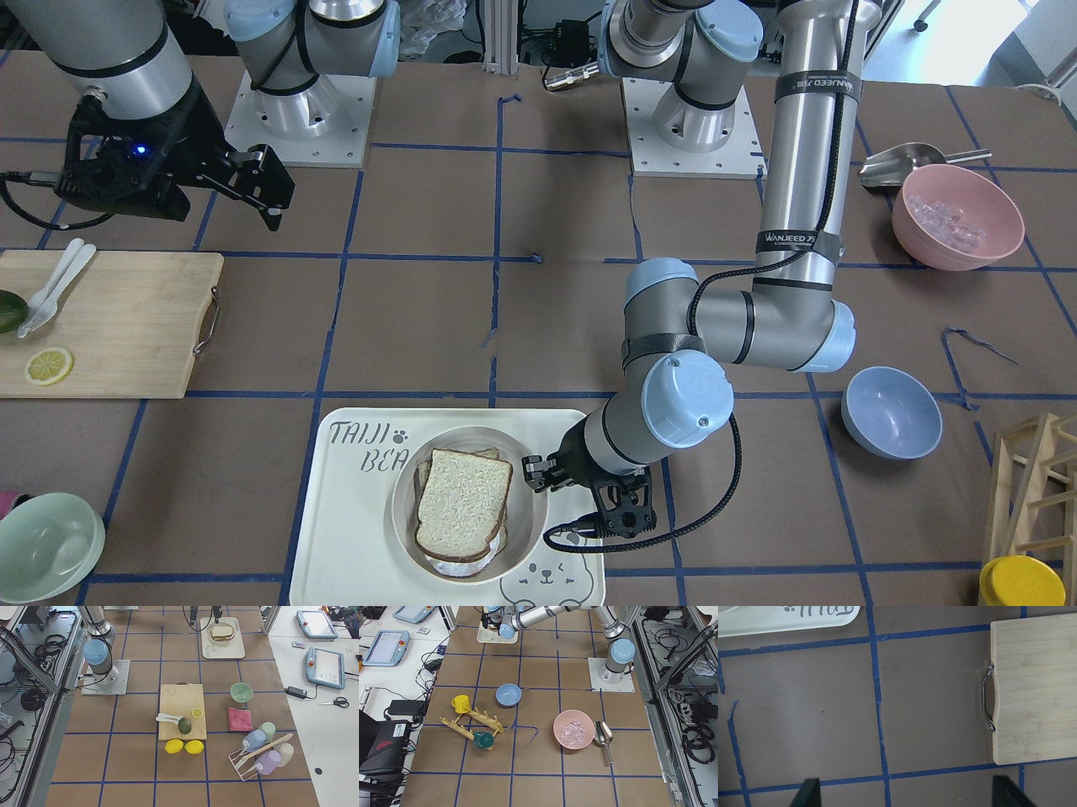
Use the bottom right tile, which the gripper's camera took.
How should I move, left or right, to get my gripper in line with the tray seen at [779, 620]?

Left

quick one: wrist camera frame, up or down for the fingers to point at the tray seen at [779, 620]

Up

fingertips to the tray seen at [779, 620], forward component along the gripper's pointing direction only? A rough figure will do. Don't use digits.

Eleven inches

